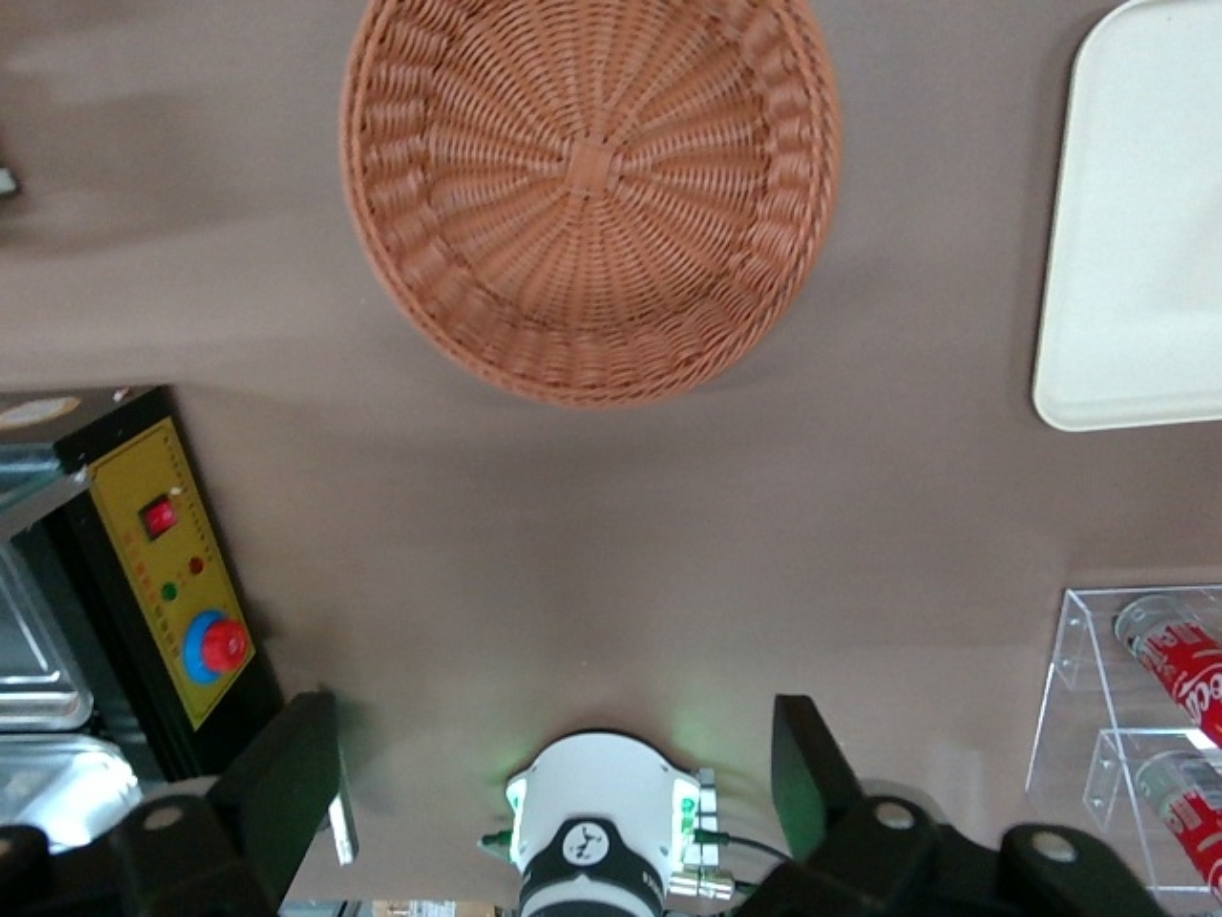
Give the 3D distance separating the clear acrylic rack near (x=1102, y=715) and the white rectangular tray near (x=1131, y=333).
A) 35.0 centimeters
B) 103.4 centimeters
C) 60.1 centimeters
A) 35.0 centimeters
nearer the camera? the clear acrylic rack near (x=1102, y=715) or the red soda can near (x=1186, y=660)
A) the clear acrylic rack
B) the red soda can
B) the red soda can
